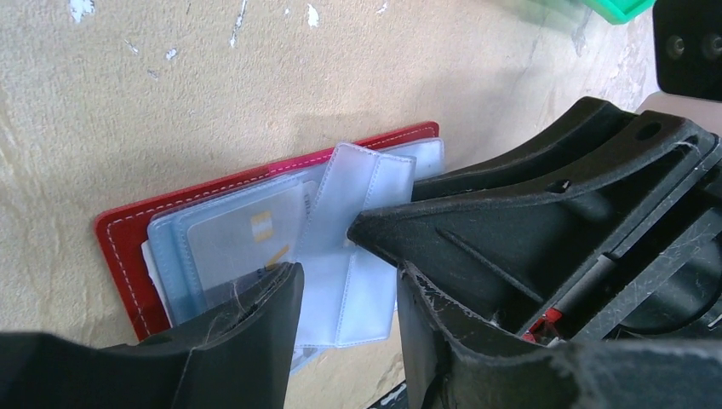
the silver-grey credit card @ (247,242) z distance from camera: 13.5 cm
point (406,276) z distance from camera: 12.2 cm
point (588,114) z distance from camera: 15.6 cm
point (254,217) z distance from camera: 13.6 cm
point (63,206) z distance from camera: 10.1 cm
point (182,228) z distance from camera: 11.8 cm
